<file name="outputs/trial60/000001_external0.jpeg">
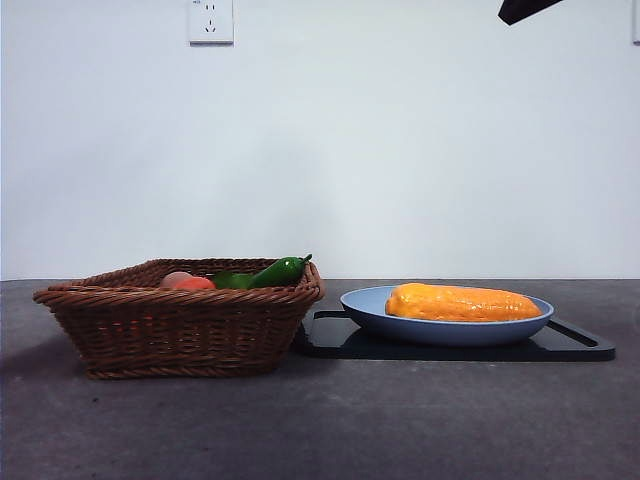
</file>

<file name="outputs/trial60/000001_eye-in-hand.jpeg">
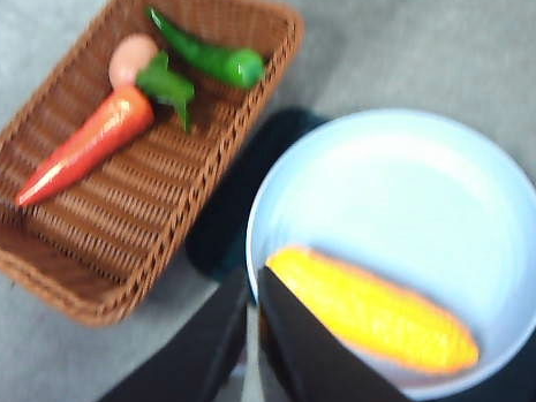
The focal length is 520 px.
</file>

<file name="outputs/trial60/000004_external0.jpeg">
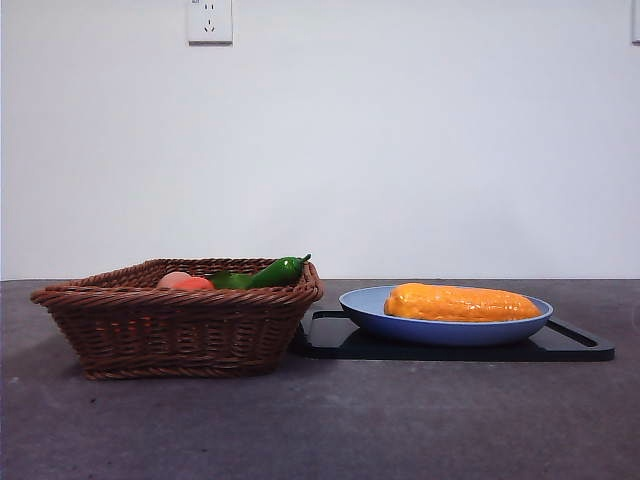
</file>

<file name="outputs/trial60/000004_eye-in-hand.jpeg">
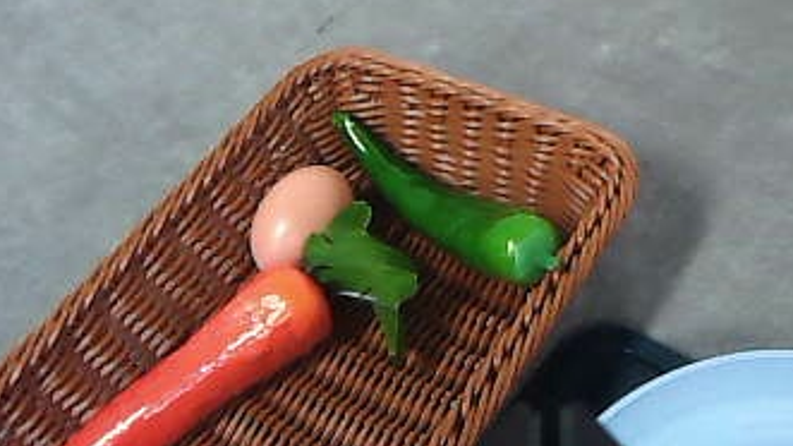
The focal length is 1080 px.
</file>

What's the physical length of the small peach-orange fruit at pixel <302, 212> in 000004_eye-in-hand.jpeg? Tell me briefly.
That's around 2.2 inches.
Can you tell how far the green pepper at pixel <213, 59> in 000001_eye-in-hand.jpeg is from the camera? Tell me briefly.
The depth is 17.4 inches.
